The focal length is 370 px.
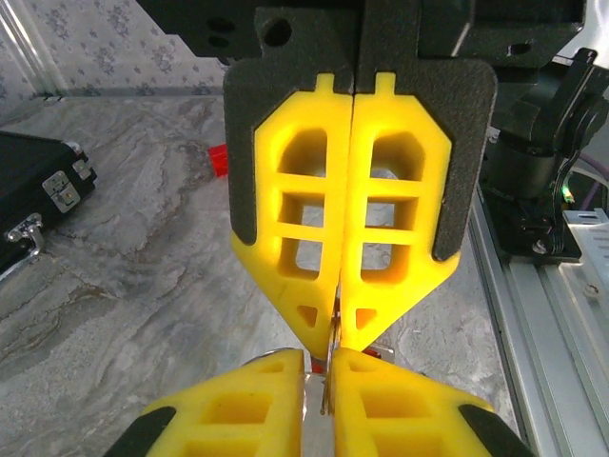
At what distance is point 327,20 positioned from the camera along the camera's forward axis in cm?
7.2

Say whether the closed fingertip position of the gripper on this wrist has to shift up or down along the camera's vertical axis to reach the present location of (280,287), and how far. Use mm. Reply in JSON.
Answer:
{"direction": "up", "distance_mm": 21}

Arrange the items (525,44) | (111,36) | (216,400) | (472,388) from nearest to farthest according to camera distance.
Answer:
(216,400)
(525,44)
(472,388)
(111,36)

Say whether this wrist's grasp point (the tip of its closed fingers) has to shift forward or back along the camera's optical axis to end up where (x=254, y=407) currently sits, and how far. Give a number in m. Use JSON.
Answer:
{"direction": "back", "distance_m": 0.020}

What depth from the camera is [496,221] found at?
363mm

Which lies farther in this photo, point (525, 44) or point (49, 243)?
point (49, 243)

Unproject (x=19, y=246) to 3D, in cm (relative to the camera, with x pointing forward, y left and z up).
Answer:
(36.1, 28.4, -1.7)

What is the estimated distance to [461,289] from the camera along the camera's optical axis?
32.1 cm

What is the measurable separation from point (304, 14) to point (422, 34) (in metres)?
0.02

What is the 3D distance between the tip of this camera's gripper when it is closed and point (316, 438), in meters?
0.18

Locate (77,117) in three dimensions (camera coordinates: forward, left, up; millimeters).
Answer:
(595, 373, 180)

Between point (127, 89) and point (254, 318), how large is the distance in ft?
2.05

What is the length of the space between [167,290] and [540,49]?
32.6 centimetres

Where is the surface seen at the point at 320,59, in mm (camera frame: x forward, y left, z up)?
(73, -2, 33)

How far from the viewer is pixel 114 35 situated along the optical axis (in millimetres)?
656

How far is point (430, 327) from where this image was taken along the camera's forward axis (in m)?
0.30

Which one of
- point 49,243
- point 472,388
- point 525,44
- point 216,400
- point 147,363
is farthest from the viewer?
point 49,243

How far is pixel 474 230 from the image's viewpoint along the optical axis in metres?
0.37

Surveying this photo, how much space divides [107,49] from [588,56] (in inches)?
28.81

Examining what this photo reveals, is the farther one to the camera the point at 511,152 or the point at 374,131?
the point at 511,152

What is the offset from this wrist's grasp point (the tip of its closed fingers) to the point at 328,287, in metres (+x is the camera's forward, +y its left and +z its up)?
(-0.007, -0.003, 0.022)

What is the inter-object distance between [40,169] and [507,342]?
458 mm

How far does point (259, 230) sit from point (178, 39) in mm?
689

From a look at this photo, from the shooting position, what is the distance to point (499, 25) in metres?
0.08

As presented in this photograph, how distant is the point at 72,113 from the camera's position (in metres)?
0.61

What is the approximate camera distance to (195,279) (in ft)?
1.14
